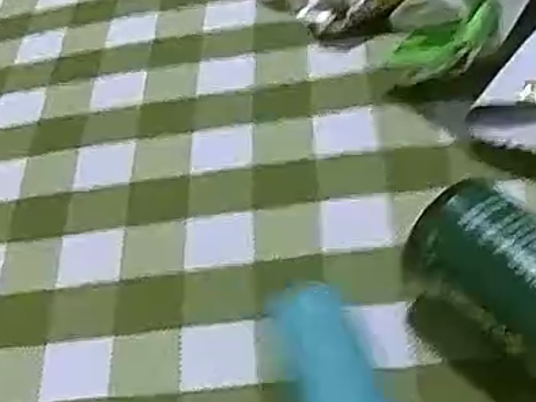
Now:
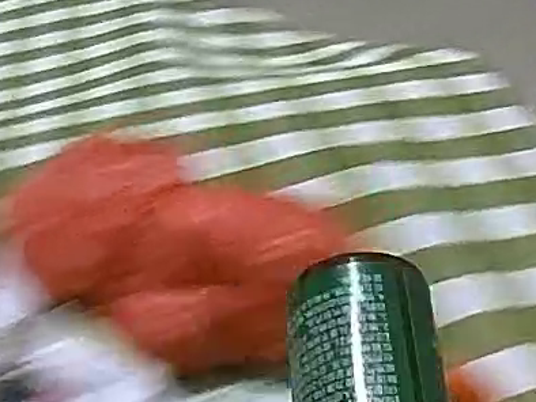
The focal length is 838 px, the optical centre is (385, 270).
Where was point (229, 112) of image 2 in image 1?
out of view
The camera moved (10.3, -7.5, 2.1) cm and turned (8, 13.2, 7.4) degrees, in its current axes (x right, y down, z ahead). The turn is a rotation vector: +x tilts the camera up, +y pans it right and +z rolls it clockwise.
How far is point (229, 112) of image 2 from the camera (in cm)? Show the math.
Match in image 1: out of view, so can't triangulate
Depth ≈ 30.8 cm
